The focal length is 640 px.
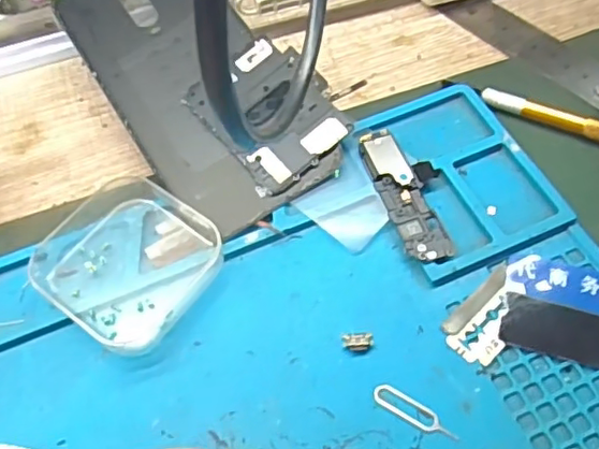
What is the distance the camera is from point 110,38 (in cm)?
31.1

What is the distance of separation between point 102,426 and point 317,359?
0.083 m

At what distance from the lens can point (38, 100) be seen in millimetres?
335

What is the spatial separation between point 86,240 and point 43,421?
0.245ft

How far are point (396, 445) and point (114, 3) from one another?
9.61 inches

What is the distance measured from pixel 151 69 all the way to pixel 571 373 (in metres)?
0.224

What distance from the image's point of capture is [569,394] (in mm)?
231

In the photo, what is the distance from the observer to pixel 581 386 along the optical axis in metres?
0.232

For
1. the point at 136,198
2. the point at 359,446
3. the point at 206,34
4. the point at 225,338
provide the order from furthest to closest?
the point at 206,34 → the point at 136,198 → the point at 225,338 → the point at 359,446

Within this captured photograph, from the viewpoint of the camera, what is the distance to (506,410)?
0.753 ft

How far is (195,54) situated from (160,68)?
0.059 feet

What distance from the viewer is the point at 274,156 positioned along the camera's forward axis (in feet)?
0.928

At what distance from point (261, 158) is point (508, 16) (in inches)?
6.56

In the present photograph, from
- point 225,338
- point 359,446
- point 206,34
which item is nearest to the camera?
point 359,446

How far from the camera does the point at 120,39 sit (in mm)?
311

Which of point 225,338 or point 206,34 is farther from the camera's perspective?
point 206,34

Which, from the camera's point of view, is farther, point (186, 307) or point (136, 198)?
point (136, 198)

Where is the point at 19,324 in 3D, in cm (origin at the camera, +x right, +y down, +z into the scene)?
(-11.3, 4.0, 25.8)

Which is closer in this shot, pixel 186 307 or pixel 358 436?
pixel 358 436

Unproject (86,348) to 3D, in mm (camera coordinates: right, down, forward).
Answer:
(-83, 48, 248)

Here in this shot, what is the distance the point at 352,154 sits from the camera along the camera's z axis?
0.289 meters

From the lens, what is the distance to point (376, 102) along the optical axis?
31.8 centimetres

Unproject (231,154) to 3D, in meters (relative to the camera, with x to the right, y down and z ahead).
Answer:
(-0.030, -0.031, 0.285)
